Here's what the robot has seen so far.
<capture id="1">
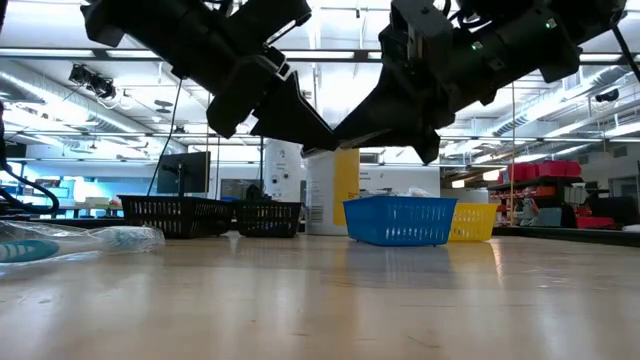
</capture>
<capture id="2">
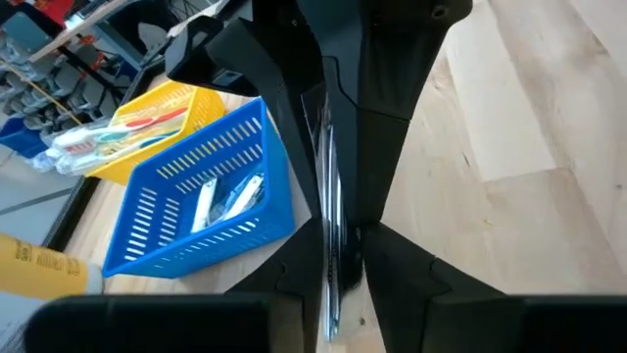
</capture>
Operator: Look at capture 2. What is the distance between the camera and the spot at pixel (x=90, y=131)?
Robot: 13.7 inches
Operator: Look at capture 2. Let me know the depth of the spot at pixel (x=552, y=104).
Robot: 8.1 inches
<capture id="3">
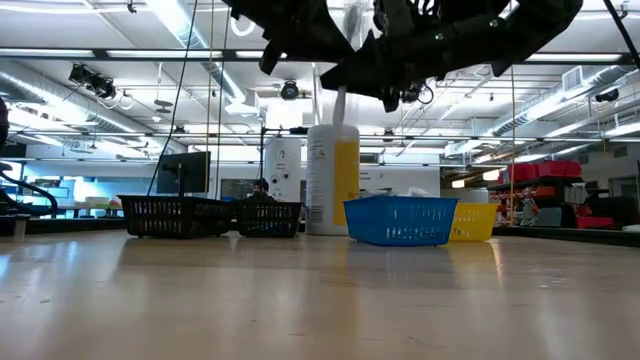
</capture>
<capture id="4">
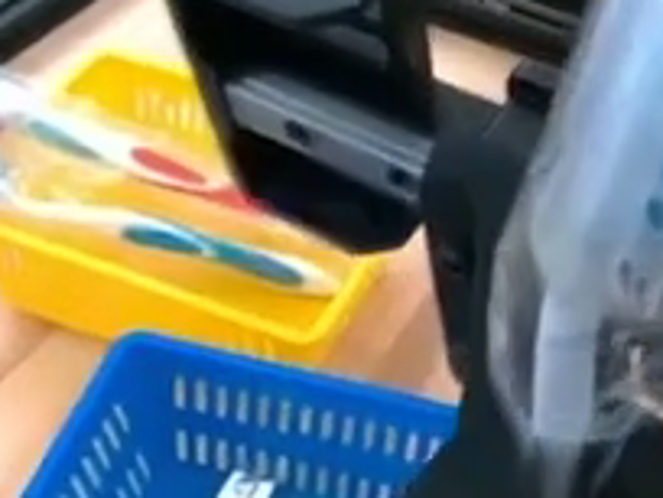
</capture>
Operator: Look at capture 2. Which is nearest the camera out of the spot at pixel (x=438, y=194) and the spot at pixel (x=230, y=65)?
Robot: The spot at pixel (x=230, y=65)
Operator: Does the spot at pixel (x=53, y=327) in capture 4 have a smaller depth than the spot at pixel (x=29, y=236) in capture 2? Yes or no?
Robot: Yes
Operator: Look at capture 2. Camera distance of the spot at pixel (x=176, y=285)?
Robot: 10.8 inches
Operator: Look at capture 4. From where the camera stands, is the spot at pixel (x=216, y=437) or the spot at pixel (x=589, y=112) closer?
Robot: The spot at pixel (x=589, y=112)
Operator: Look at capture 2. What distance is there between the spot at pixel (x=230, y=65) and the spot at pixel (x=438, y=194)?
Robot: 6.0 inches
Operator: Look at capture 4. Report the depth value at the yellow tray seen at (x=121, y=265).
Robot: 15.0 inches
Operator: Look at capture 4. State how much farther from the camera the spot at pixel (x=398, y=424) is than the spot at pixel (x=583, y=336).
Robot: 9.2 inches
